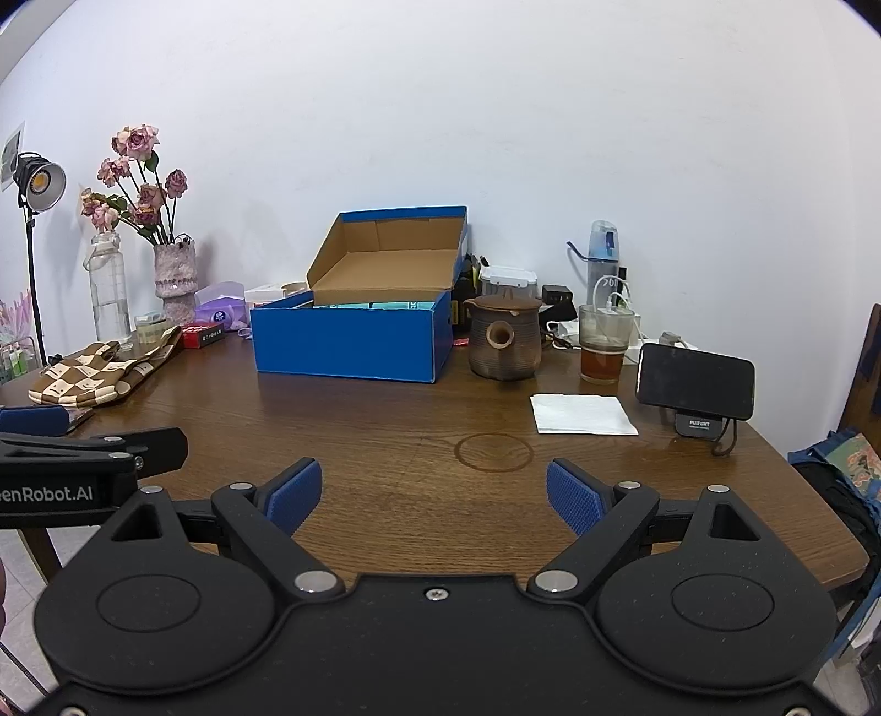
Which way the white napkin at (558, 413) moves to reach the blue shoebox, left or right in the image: left.
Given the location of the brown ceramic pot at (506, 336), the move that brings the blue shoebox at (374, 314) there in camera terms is 16.8 centimeters right, 3.2 centimeters down and 4.1 centimeters back.
